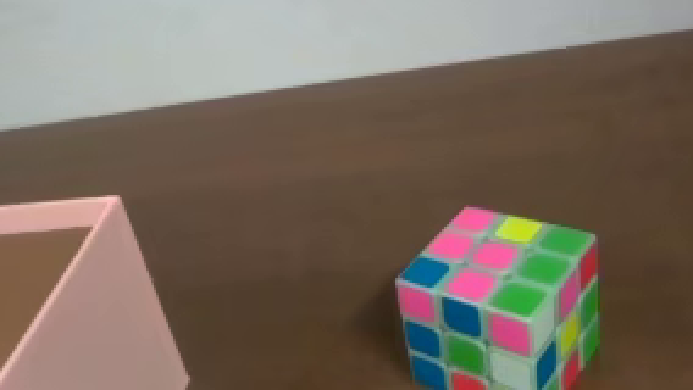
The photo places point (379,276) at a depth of 0.405 m.
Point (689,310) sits 0.350 m from the camera.
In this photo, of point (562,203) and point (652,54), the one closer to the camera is point (562,203).
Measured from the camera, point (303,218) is 0.463 m away.
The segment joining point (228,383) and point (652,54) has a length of 0.377 m.
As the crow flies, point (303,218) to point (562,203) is 0.141 m.
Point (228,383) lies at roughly 0.356 m from the camera.
